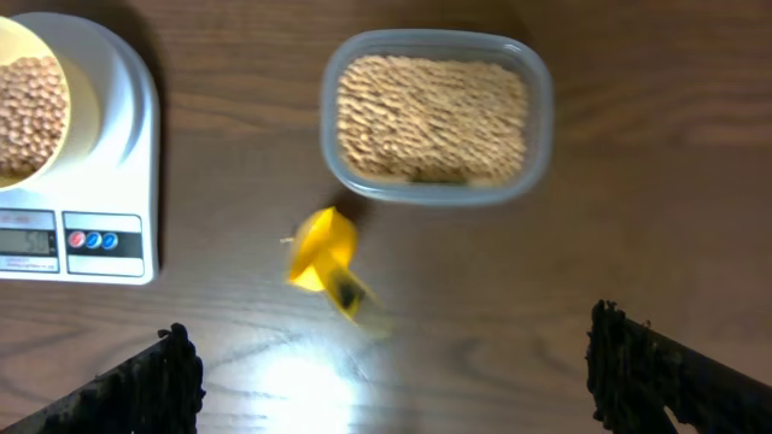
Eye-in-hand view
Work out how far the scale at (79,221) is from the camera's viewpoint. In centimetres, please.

32.8 centimetres.

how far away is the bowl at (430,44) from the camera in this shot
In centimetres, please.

28.1 centimetres.

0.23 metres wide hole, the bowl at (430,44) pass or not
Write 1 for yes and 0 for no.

1

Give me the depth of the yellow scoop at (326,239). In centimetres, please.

29.3 centimetres.

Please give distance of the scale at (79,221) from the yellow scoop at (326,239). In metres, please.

0.218 metres.

